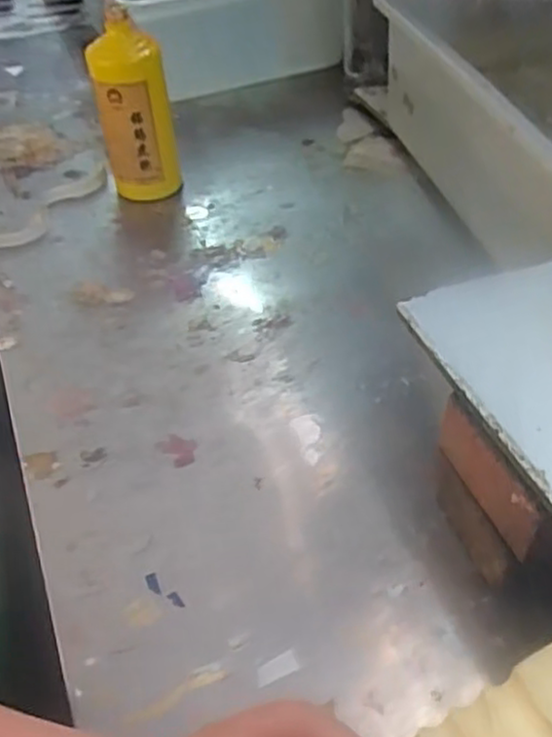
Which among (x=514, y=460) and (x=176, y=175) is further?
(x=176, y=175)

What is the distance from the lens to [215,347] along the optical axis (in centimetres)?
70.7

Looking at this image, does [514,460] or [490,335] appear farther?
[490,335]

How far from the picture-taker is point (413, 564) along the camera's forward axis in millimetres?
517

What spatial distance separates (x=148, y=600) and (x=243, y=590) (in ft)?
0.218

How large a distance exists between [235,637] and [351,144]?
70.8 centimetres

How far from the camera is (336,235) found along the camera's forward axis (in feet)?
2.810

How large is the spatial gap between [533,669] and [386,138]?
0.820m

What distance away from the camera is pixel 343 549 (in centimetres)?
52.9

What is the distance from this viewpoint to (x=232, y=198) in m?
0.897

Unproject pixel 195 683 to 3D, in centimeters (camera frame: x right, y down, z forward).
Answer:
(-5.2, 20.1, 45.1)

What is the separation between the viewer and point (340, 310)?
29.80 inches

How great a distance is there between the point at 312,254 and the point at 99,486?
37.5 centimetres

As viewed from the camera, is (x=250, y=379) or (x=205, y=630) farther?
(x=250, y=379)

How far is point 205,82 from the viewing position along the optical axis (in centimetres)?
109.7

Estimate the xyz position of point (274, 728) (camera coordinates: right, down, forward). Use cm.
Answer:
(-0.1, 14.6, 28.3)

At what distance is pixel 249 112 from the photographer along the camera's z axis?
3.412 feet

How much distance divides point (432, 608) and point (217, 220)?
536 millimetres

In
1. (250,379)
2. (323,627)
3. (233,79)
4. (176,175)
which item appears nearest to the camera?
(323,627)

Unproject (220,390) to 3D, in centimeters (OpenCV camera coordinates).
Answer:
(-4.9, 2.1, 65.9)

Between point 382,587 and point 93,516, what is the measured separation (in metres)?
0.225

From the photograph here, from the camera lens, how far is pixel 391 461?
0.589m

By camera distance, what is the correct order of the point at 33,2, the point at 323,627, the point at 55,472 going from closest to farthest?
the point at 323,627
the point at 55,472
the point at 33,2
